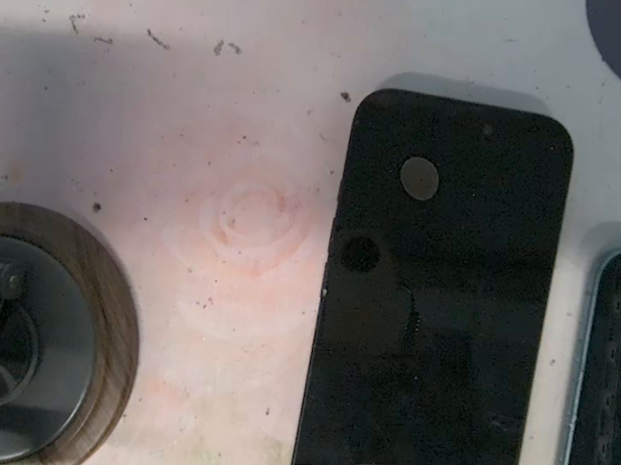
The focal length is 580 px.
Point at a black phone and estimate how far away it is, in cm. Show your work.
Position in the image: (457, 173)
Opposite edges: (317, 321), (534, 360)
Size in pixels = sqrt((534 - 317)^2 + (360 - 321)^2) = 220 px
True size ≈ 7.2 cm
Distance from the camera = focal length * true size / size in pixels = 580 * 7.2 / 220 = 19.0 cm
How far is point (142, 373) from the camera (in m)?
0.21
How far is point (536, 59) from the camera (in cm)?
20.0
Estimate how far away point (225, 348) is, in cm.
20.4
